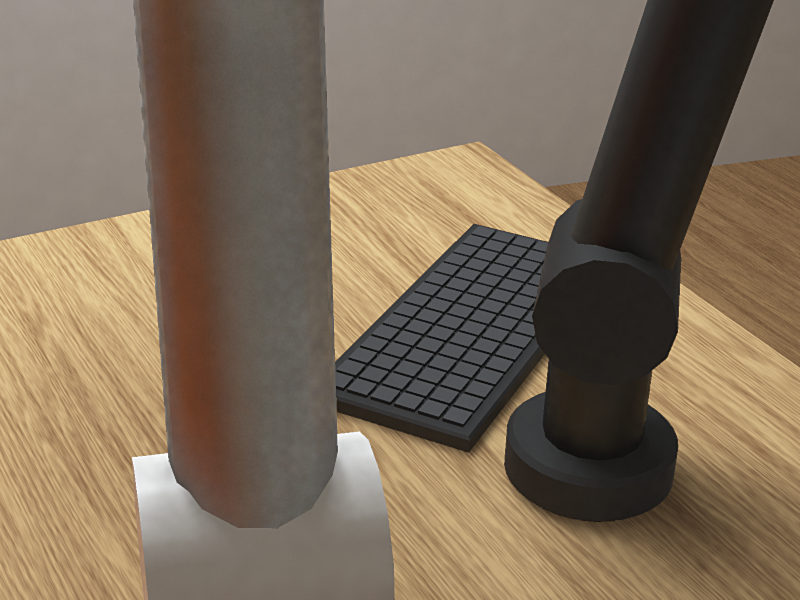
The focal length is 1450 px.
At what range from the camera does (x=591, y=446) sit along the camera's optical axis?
94.4cm

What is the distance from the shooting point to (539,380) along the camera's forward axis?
109.2 centimetres

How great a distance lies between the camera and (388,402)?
1033 millimetres

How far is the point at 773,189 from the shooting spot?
3212 mm

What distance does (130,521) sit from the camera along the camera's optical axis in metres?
0.936

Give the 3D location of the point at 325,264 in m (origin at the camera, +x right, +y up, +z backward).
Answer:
(-0.029, 0.014, -0.571)

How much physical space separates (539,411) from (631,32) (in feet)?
7.237

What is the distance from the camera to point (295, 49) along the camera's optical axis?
1.734 feet

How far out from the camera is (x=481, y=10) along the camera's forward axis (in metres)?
2.931

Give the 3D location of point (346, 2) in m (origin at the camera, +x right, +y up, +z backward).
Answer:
(-0.105, 0.582, -2.829)

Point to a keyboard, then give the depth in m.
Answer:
[450, 343], 1.106 m

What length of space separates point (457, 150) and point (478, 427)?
496 mm

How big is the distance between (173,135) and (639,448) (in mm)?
516

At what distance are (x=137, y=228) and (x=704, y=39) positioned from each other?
2.094 feet

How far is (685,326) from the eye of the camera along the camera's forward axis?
1167 mm

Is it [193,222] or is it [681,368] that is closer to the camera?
[193,222]

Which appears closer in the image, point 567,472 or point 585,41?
point 567,472

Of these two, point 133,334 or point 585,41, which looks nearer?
point 133,334
